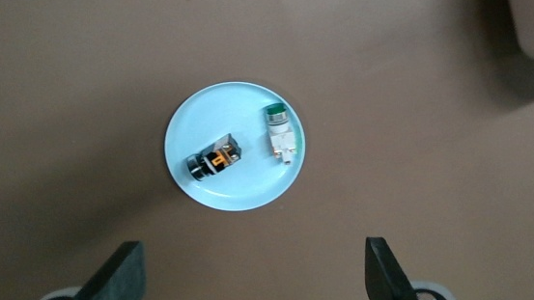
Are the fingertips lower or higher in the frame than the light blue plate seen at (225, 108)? In the frame, the fingertips appear lower than the light blue plate seen at (225, 108).
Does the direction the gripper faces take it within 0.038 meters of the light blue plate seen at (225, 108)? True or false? False
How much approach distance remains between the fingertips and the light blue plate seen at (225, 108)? Close to 0.337 meters.
